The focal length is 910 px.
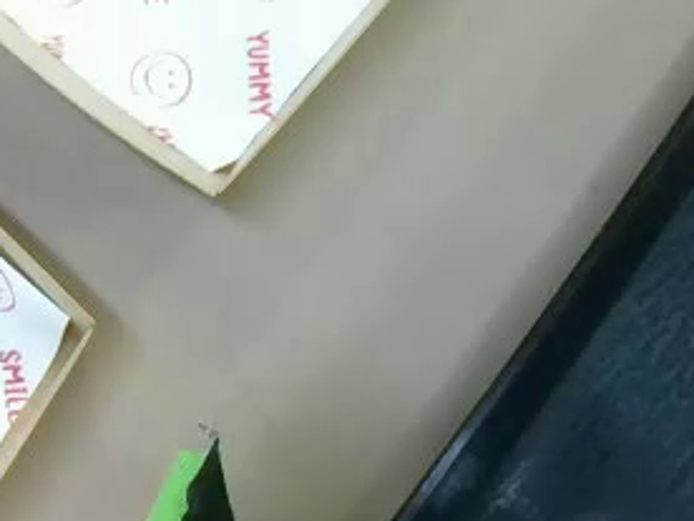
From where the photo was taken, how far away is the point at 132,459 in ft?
0.81

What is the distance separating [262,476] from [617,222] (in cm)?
11.8

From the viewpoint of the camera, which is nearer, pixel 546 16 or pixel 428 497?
pixel 428 497

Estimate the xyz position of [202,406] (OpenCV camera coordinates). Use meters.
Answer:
(-0.041, 0.040, 0.250)

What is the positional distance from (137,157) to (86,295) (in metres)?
0.04

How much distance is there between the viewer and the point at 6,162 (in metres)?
0.26

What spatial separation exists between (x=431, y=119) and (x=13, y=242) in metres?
0.12

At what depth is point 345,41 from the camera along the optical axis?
0.26 m

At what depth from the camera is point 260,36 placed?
0.26 metres

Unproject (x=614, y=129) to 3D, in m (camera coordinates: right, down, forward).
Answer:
(0.079, -0.039, 0.260)

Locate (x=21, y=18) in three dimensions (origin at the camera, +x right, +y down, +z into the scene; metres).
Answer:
(-0.102, -0.072, 0.262)

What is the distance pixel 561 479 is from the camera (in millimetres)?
242

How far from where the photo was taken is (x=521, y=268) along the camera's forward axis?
0.836ft

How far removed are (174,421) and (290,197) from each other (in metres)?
0.07

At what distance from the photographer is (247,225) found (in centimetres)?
25.6

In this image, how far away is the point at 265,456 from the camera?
249 millimetres

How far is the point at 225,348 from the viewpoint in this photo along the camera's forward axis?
0.827ft

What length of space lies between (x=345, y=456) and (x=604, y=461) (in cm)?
7.2

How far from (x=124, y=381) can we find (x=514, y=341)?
0.361 feet
